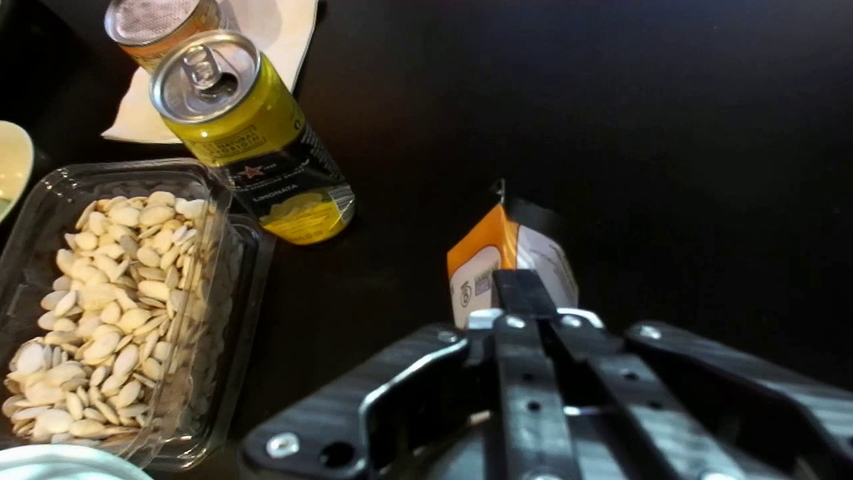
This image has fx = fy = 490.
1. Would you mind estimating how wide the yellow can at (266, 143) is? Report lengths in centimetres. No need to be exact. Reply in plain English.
Side to side, the width of the yellow can at (266, 143) is about 5 cm.
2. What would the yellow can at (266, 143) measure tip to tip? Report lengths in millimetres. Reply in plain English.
Along its longest axis, the yellow can at (266, 143) measures 147 mm.
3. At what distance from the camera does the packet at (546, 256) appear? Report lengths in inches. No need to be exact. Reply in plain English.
From the lens, the packet at (546, 256) is about 7 in away.
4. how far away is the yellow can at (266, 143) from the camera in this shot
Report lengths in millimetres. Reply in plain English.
The yellow can at (266, 143) lies at roughly 249 mm from the camera.
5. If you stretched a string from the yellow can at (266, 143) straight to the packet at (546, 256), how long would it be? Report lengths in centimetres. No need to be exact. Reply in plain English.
From the yellow can at (266, 143) to the packet at (546, 256) it is 15 cm.
